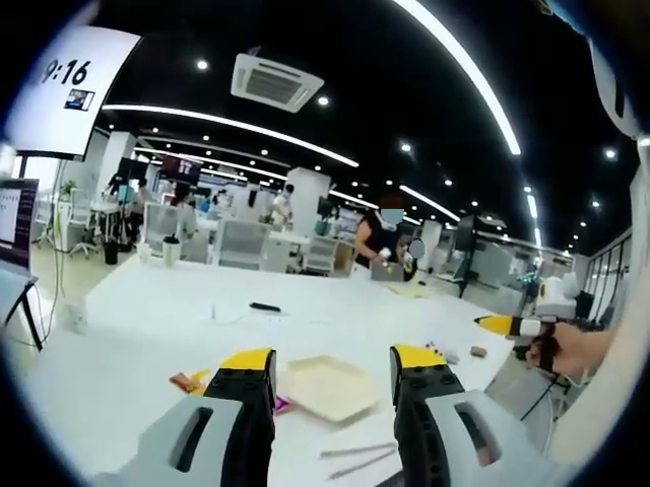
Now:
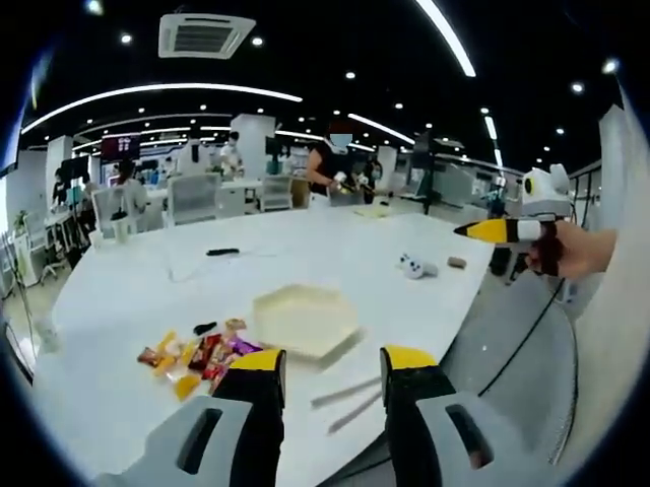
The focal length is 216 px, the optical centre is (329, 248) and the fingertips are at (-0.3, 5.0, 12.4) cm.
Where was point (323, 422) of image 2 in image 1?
[328, 469]
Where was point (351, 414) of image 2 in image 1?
[355, 466]
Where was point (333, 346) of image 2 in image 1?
[350, 414]
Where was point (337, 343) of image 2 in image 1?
[354, 412]
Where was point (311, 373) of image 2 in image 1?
[325, 432]
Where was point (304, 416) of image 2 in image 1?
[312, 462]
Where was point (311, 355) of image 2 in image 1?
[328, 416]
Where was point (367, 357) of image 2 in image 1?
[379, 426]
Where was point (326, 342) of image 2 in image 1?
[344, 409]
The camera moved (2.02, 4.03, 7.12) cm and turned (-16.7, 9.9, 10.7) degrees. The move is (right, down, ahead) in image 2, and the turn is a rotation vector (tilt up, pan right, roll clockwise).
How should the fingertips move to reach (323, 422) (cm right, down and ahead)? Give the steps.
In image 1: (328, 469)
Lens distortion: too large to triangulate
Estimated depth ≈ 22.0 cm
Right of the camera ≈ -0.7 cm
Down from the camera ≈ 23.3 cm
Offset = (right, down, depth) − fingertips = (-0.7, 23.3, 22.0) − (-0.3, 5.0, 12.4) = (-0.4, 18.3, 9.6) cm
Between the fingers? no
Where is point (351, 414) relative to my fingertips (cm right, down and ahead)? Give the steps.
In image 1: (355, 466)
Lens distortion: too large to triangulate
Estimated depth ≈ 23.4 cm
Right of the camera ≈ 3.1 cm
Down from the camera ≈ 23.0 cm
Offset = (right, down, depth) − fingertips = (3.1, 23.0, 23.4) − (-0.3, 5.0, 12.4) = (3.4, 18.0, 11.0) cm
Between the fingers? no
